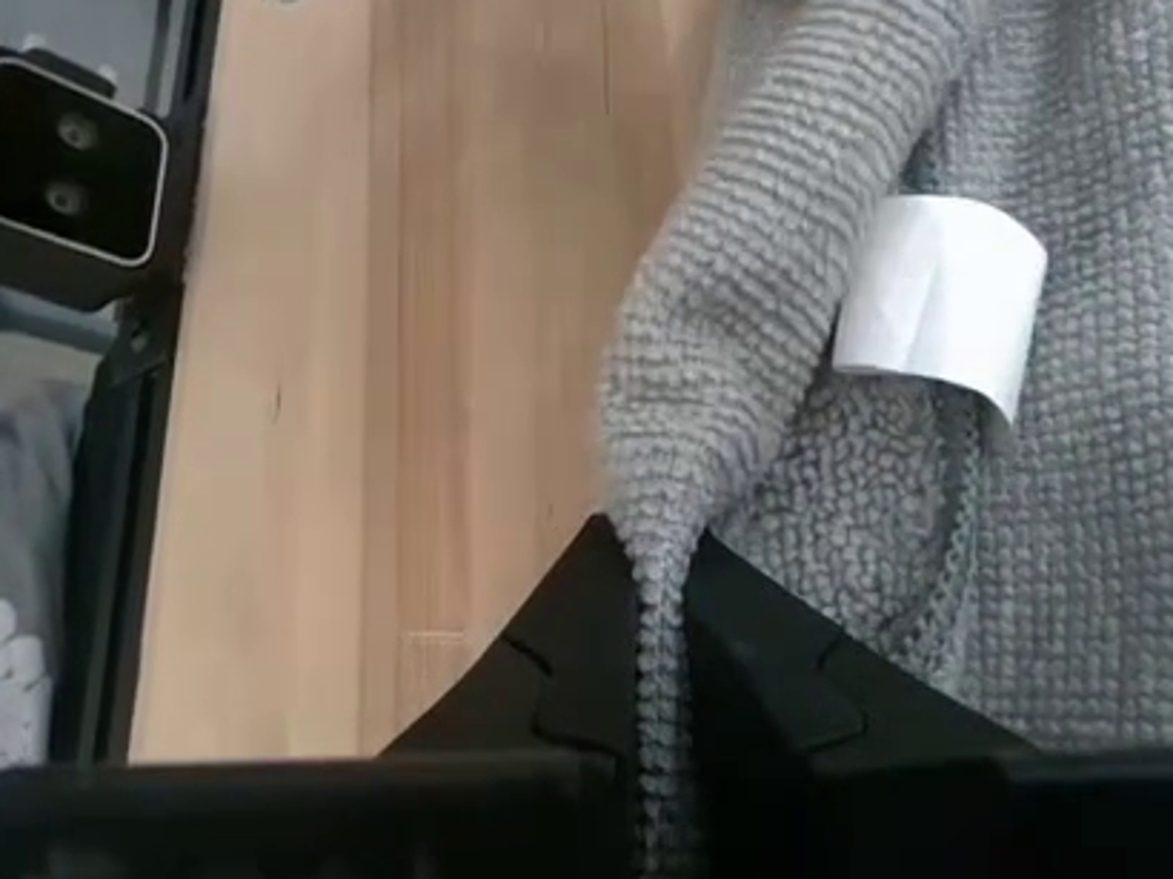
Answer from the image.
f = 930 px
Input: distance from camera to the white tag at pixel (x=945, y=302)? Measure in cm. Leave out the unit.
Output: 9.8
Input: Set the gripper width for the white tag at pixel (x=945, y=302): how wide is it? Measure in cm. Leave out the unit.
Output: 1.9
